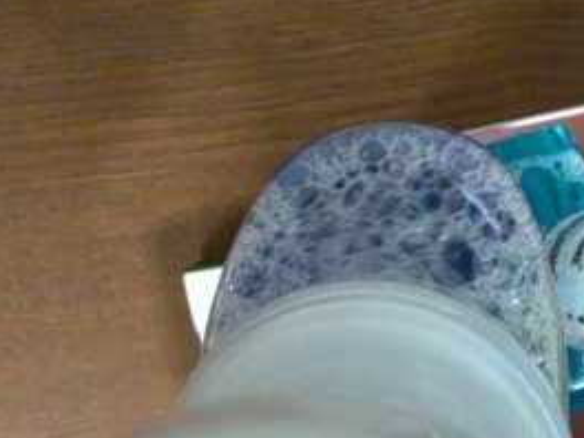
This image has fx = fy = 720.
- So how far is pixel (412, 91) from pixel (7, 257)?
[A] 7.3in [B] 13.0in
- A
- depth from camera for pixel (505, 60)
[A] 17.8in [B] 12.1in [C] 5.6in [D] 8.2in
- B
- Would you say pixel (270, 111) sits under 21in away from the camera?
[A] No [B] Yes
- B
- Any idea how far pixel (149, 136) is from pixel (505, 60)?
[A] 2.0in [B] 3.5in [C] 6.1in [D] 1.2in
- C
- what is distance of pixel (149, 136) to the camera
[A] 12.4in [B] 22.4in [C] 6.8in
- A
